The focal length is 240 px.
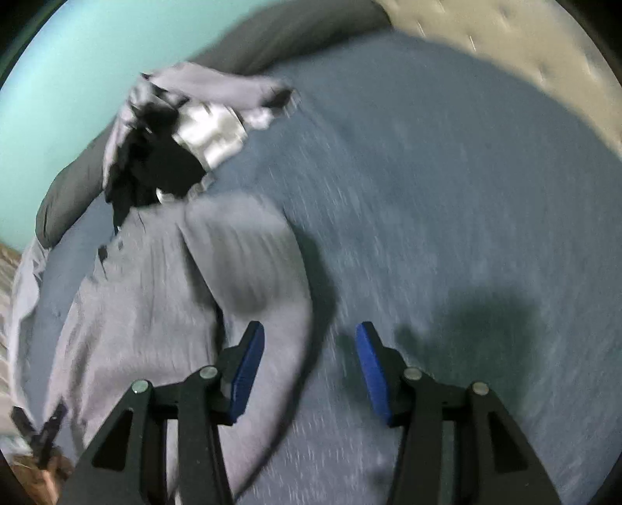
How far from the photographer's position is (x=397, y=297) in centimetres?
18.0

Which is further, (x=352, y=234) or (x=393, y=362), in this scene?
(x=352, y=234)

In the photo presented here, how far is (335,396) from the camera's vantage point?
0.532 feet

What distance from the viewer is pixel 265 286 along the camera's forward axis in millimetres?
208

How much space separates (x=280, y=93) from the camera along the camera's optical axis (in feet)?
1.275

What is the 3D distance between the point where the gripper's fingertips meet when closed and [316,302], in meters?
0.074

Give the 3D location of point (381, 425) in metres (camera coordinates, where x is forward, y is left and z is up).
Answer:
(0.139, -0.052, -0.115)

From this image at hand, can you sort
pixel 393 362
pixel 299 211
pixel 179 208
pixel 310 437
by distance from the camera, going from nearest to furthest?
pixel 393 362
pixel 310 437
pixel 299 211
pixel 179 208

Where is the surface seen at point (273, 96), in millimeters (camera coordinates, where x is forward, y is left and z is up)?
(383, 73, 336)

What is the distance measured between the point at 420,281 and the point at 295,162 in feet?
0.741

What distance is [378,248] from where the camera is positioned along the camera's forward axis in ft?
0.673

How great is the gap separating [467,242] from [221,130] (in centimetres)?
42.3

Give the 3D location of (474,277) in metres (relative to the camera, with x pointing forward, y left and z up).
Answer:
(0.163, -0.135, -0.010)

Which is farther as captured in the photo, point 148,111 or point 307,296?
point 148,111

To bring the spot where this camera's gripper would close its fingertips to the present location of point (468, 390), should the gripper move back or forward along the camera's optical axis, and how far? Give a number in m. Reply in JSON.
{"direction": "back", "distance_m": 0.067}

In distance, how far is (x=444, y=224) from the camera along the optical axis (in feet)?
0.626

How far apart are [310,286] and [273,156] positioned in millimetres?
224

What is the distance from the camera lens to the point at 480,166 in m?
0.198

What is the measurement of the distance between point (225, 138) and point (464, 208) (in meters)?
0.399

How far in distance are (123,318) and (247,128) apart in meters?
0.398

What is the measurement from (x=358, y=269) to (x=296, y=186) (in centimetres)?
13.8

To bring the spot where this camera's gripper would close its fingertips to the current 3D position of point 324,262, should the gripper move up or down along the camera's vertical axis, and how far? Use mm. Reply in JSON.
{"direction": "up", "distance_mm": 40}

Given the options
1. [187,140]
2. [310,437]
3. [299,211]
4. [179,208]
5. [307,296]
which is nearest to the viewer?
[310,437]

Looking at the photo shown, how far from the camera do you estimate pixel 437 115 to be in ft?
0.837

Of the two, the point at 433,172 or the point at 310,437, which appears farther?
the point at 433,172

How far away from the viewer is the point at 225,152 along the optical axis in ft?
1.231

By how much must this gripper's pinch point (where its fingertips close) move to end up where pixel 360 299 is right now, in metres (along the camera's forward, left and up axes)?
(0.062, -0.040, 0.009)
